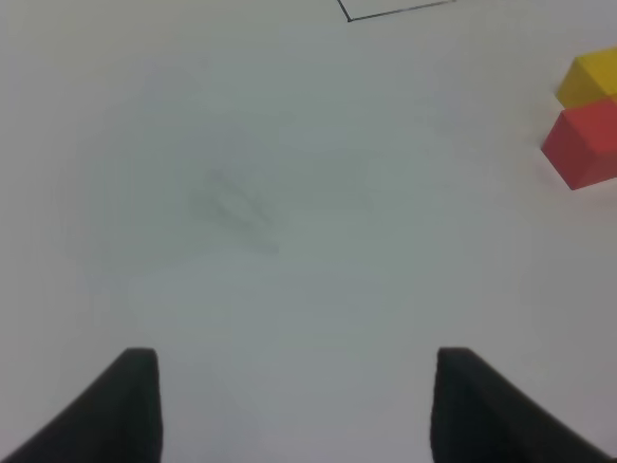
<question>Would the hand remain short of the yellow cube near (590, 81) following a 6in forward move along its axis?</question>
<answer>yes</answer>
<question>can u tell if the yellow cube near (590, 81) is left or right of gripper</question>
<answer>right</answer>
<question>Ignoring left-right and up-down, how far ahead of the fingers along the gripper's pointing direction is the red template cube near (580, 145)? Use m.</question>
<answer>about 0.299m</answer>
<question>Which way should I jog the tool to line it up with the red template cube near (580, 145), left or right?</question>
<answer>right</answer>
